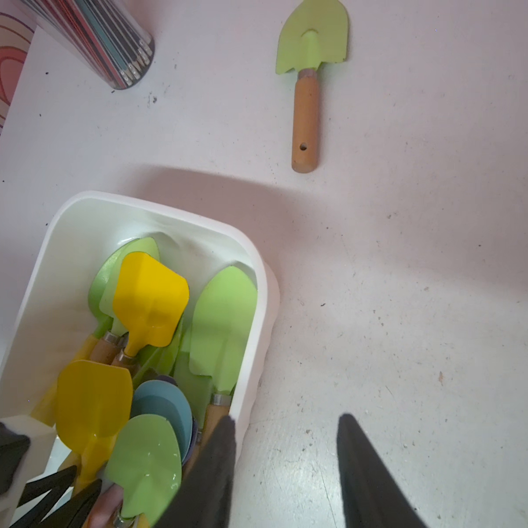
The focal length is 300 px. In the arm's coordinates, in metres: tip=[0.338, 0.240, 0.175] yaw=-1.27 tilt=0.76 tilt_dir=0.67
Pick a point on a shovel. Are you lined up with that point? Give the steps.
Shovel: pixel (94, 386)
Spot straight below the gripper: (349, 375)
Offset right in the image ~ -0.212 m
Offset up in the image ~ -0.012 m
Image right, in the arm's axes = (cos(yaw), sin(yaw)) = (cos(-1.27), sin(-1.27)) = (0.296, -0.955)
Image up, in the arm's axes = (-sin(yaw), cos(yaw)) = (0.955, 0.296)
Move = offset right * image right + offset up * image up = -0.212 * (0.296, -0.955) + (-0.012) * (0.955, 0.296) = (-0.074, 0.199) m
Goal = tip + move = (0.338, 0.240) + (-0.074, 0.199) = (0.264, 0.439) m
Length of the move = sqrt((-0.074)**2 + 0.199**2) = 0.212 m
Lined up (within 0.02 m)? 0.212 >= 0.02, so no
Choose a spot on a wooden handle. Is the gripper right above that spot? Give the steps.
Wooden handle: pixel (306, 105)
Spot straight below the gripper: (349, 375)
Offset right in the image ~ -0.025 m
Offset up in the image ~ 0.220 m
Image right, in the arm's axes = (cos(yaw), sin(yaw)) = (cos(-1.27), sin(-1.27)) = (0.296, -0.955)
Image up, in the arm's axes = (-sin(yaw), cos(yaw)) = (0.955, 0.296)
Move = offset right * image right + offset up * image up = -0.025 * (0.296, -0.955) + 0.220 * (0.955, 0.296) = (0.203, 0.089) m
Goal = tip + move = (0.338, 0.240) + (0.203, 0.089) = (0.541, 0.329) m
Length of the move = sqrt(0.203**2 + 0.089**2) = 0.222 m
Lined up (within 0.02 m)? 0.222 >= 0.02, so no
